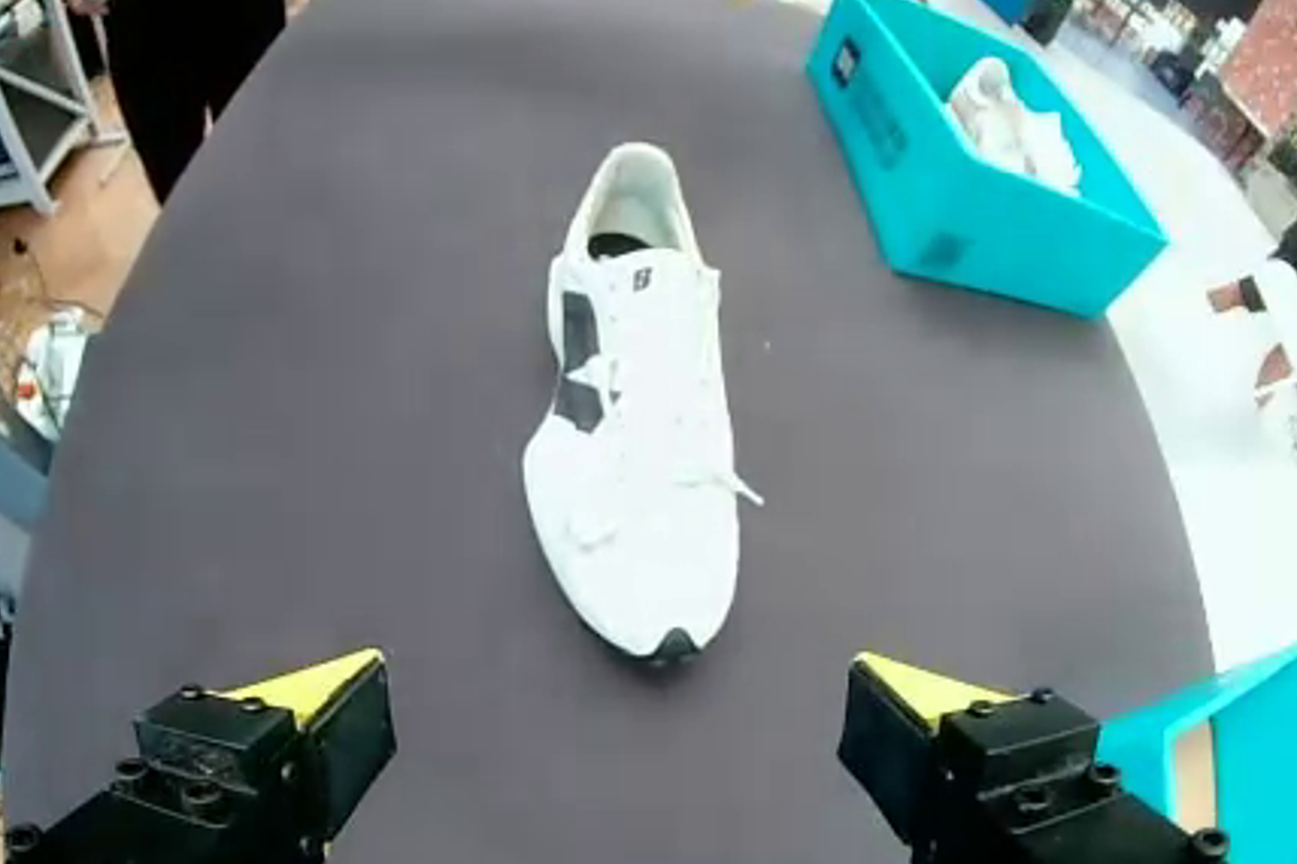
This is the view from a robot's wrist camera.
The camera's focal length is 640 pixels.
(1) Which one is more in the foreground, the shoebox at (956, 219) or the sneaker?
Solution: The sneaker.
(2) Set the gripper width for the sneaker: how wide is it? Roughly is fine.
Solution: Approx. 4 in.
